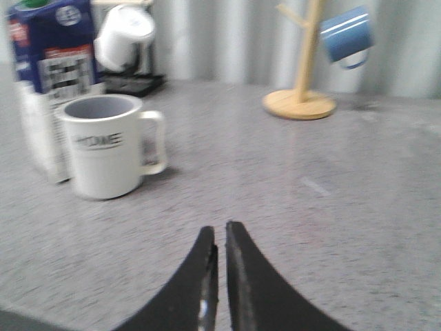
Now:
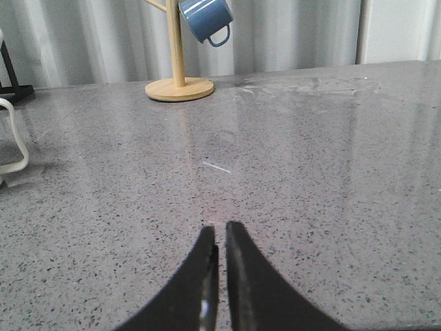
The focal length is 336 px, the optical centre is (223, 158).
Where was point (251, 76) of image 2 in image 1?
[376, 98]
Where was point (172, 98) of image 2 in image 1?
[290, 115]
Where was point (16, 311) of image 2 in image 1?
hidden
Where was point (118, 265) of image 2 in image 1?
hidden
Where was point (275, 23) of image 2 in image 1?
[418, 46]
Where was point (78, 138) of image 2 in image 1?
[201, 145]
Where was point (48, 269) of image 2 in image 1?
hidden
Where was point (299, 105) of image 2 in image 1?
[428, 152]
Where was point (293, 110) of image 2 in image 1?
[420, 158]
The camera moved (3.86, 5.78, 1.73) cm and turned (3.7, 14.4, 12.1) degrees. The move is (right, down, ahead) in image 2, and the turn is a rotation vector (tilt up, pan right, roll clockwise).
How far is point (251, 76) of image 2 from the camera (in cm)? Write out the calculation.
In image 1: (376, 98)
Lens distortion: small
Corrected for the turn = (376, 98) rotated by (-3.7, -14.4, -12.1) degrees = (270, 104)
Disparity in y = 104 - 76 = 28 px
Pixels from centre = 104 - 158 = -54 px
Depth = (focal length * move down - pixels from centre * move ahead) / disparity = (336 * 5.78 - (-54) * 1.73) / 28 = (1942.08 - (-93.42)) / 28 = 2035.5 / 28 = 72.7 cm
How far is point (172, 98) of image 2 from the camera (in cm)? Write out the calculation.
In image 1: (290, 115)
Lens distortion: small
Corrected for the turn = (290, 115) rotated by (-3.7, -14.4, -12.1) degrees = (197, 133)
Disparity in y = 133 - 98 = 35 px
Pixels from centre = 133 - 158 = -25 px
Depth = (focal length * move down - pixels from centre * move ahead) / disparity = (336 * 5.78 - (-25) * 1.73) / 35 = (1942.08 - (-43.25)) / 35 = 1985.33 / 35 = 56.7 cm
